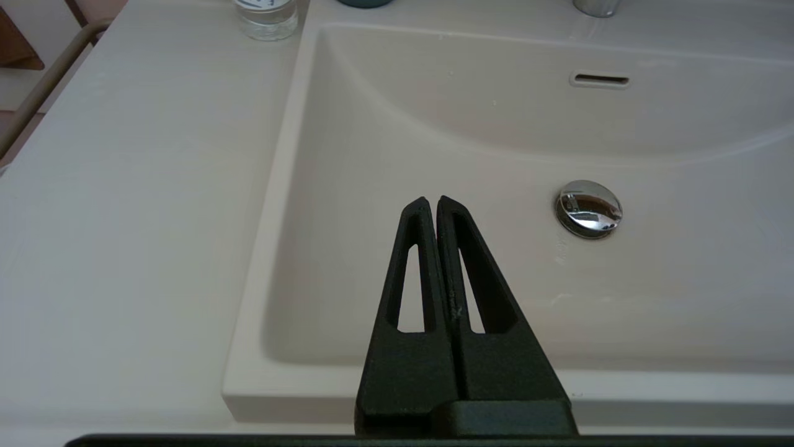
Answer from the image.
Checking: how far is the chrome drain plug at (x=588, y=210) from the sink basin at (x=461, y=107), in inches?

7.0 inches.

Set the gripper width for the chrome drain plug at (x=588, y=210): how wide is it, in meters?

0.068 meters.

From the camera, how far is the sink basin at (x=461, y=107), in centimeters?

45.1 centimeters.

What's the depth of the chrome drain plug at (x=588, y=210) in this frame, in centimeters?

43.0 centimeters.

